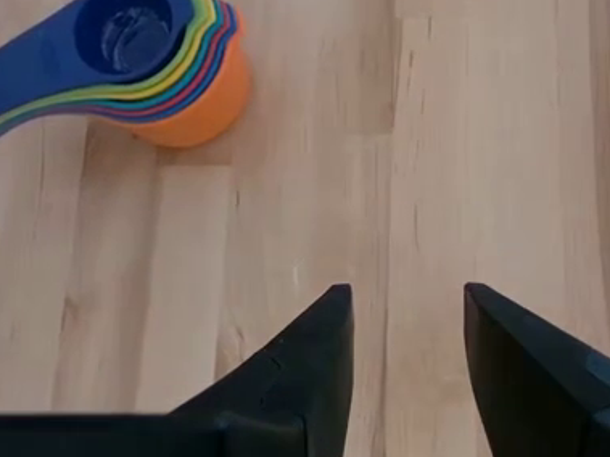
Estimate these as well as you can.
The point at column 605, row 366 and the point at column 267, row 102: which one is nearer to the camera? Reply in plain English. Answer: In this photo, of the point at column 605, row 366 and the point at column 267, row 102, the one closer to the camera is the point at column 605, row 366.
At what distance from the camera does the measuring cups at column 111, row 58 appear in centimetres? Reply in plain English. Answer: The distance from the camera to the measuring cups at column 111, row 58 is 26.2 centimeters.
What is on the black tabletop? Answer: The tabletop is actually light wood, and a stack of colorful measuring cups is on it.
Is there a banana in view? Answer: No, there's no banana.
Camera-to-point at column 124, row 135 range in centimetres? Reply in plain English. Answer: From the lens, the point at column 124, row 135 is about 32.5 centimeters away.
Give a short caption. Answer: Gripper above a wooden surface with colorful measuring cups
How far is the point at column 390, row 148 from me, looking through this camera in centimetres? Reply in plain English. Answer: The distance between the camera and the point at column 390, row 148 comes out to 29.2 centimeters.
